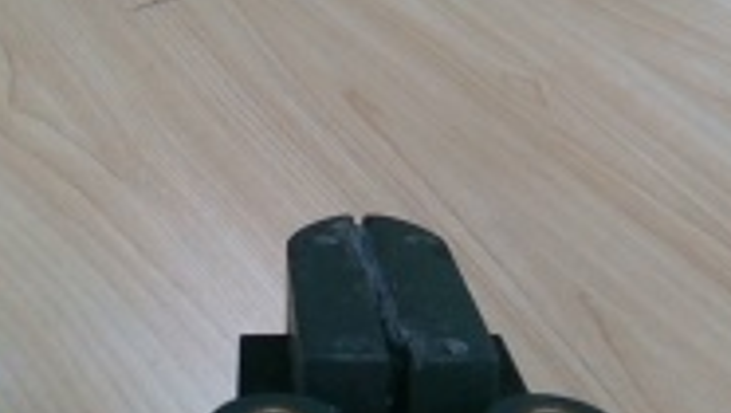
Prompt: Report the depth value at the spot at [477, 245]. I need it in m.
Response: Looks like 0.288 m.

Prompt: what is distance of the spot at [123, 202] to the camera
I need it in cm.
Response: About 28.8 cm.

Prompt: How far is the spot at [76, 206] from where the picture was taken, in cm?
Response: Depth: 28.6 cm.

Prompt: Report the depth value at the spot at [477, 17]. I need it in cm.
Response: Depth: 36.1 cm.

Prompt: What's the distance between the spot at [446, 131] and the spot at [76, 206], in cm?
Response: Roughly 13.5 cm in a straight line.

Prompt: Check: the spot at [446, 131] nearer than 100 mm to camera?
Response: nope

